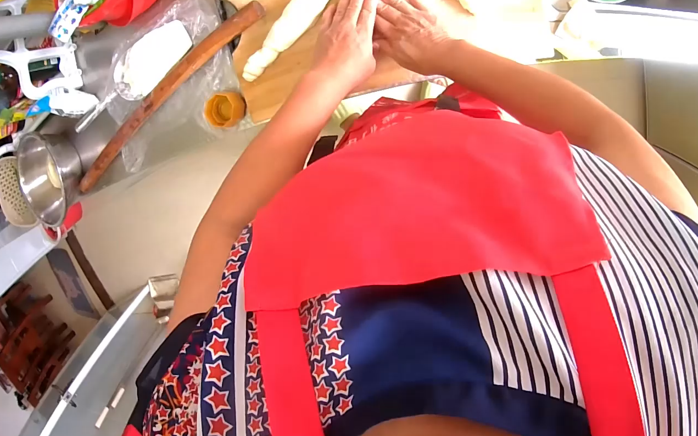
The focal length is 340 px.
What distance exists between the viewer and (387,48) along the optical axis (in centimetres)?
42.7

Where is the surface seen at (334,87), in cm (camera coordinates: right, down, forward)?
(-1.9, -15.3, 37.7)

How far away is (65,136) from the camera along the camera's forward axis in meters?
0.58

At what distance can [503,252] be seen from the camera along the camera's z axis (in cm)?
14.8

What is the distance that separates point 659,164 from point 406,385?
0.25m

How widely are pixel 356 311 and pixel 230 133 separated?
47.6 cm

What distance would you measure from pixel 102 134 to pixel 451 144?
2.427ft

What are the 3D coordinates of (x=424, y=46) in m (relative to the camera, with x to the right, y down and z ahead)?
(0.095, -0.223, 0.391)

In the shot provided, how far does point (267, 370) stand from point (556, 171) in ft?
0.64

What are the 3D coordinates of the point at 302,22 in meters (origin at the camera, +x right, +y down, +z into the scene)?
(-0.070, -0.277, 0.420)

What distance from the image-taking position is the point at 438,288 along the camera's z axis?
0.15 metres

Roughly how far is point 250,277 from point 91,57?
2.460 feet

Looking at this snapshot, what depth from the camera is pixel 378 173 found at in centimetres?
21.3

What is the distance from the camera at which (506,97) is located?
12.82 inches

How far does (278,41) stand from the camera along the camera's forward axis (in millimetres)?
434

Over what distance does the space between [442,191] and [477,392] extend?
0.11 m

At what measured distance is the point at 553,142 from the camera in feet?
0.64

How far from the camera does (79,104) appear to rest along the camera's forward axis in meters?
0.52
